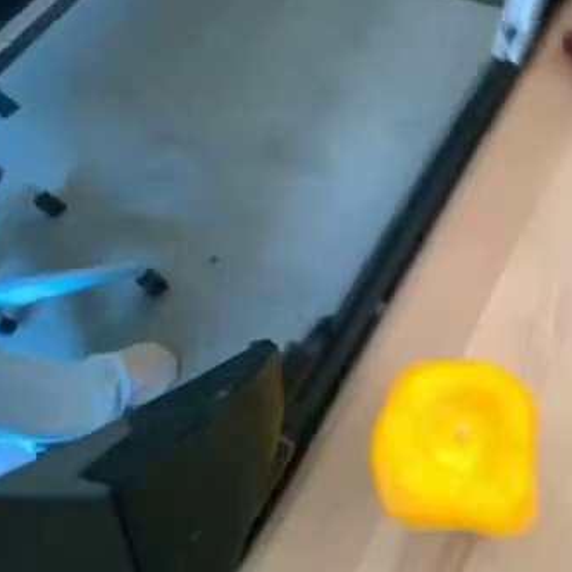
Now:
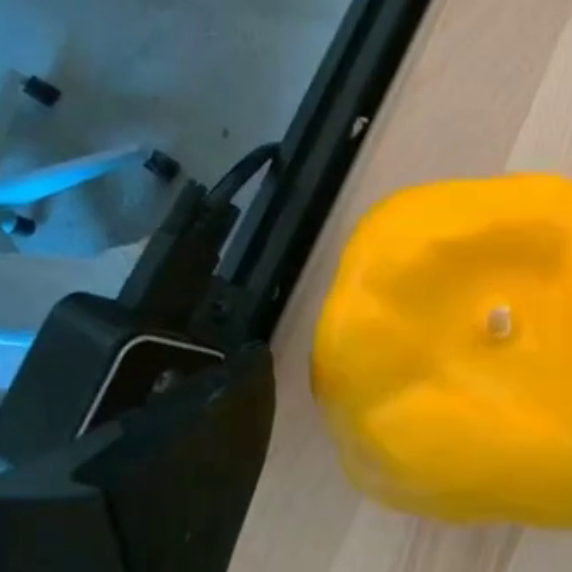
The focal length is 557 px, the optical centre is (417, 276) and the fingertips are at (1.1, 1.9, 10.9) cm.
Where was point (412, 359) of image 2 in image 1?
[420, 449]
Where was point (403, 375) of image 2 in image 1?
[416, 457]
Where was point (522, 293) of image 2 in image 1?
[480, 422]
